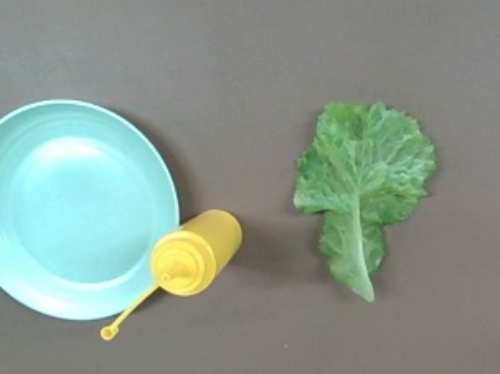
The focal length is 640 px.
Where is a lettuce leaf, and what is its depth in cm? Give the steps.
Pixel: (362, 180)
Edges: (322, 253), (395, 110)
Size in the image = √((395 - 322)² + (253 - 110)²) = 161 px
Real size ≈ 14.1 cm
Distance = focal length · real size / size in the image = 640 · 14.1 / 161 = 56.0 cm
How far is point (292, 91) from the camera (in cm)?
56.6
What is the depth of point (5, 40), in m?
0.564
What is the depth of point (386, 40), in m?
0.552
